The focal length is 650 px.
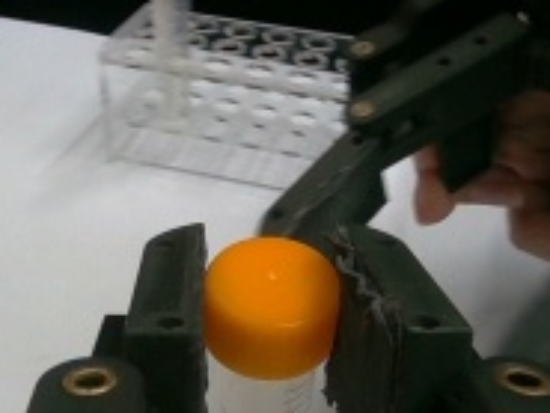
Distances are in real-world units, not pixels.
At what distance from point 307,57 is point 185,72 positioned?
71mm

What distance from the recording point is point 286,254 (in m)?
0.092

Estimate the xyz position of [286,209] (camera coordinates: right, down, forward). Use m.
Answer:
(0.002, 0.001, 0.158)

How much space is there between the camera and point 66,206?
1.191 feet

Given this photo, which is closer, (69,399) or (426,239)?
(69,399)

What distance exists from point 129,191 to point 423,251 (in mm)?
171

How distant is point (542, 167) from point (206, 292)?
158 mm

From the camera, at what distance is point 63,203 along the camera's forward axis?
36.5 centimetres

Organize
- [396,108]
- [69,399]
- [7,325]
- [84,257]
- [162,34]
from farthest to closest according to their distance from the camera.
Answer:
1. [162,34]
2. [84,257]
3. [7,325]
4. [396,108]
5. [69,399]

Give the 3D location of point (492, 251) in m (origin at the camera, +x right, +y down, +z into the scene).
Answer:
(0.117, 0.025, 0.365)

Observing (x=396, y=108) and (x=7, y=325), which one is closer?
(x=396, y=108)

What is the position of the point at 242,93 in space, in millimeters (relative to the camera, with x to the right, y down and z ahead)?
(-20, -66, 388)

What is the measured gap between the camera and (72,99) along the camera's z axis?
1.519 ft

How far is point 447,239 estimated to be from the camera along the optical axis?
37.1 cm

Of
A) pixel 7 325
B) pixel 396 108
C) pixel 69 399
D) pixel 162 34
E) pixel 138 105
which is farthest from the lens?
pixel 138 105

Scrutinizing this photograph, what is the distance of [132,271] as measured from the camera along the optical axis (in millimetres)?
324

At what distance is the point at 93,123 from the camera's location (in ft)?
1.444

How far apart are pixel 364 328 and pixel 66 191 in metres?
0.326

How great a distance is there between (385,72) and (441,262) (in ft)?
0.631

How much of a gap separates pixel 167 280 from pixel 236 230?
281mm

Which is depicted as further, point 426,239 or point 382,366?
point 426,239

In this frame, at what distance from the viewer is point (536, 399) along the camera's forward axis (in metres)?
0.063

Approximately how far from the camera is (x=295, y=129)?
15.28 inches
